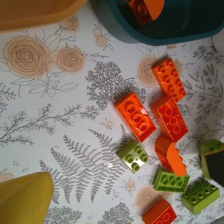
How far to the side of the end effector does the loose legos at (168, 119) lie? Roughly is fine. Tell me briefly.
Probably 4cm right.
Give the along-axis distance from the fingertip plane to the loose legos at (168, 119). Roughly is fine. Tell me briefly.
Roughly 16cm ahead of the tips.
